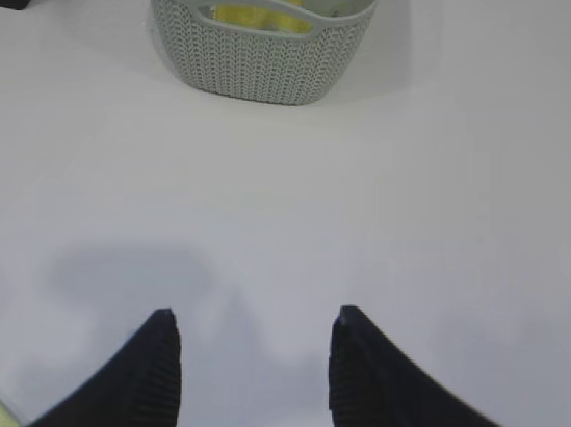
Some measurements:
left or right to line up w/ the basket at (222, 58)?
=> Left.
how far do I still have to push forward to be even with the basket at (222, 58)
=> 259 mm.
